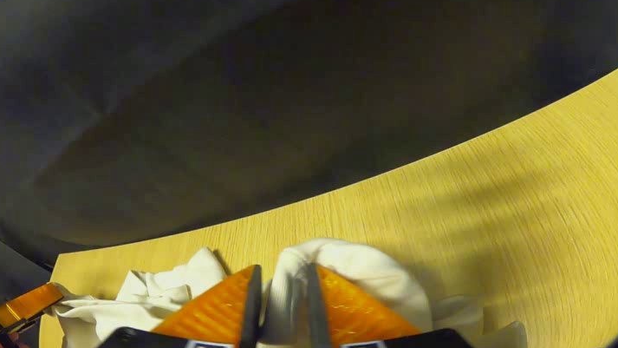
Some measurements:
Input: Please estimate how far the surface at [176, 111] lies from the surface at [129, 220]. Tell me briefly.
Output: From the surface at [176, 111] to the surface at [129, 220] it is 22.4 centimeters.
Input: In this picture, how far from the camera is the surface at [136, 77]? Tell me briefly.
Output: The distance between the lens and the surface at [136, 77] is 15.5 centimeters.
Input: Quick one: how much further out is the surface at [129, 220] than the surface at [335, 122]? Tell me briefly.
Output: Depth-wise, the surface at [129, 220] exceeds the surface at [335, 122] by 10.4 centimeters.
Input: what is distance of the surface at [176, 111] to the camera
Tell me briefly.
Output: The z-distance from the camera to the surface at [176, 111] is 18.3 centimeters.
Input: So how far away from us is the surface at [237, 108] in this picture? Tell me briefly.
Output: Seen from the camera, the surface at [237, 108] lies at a depth of 18.6 centimeters.
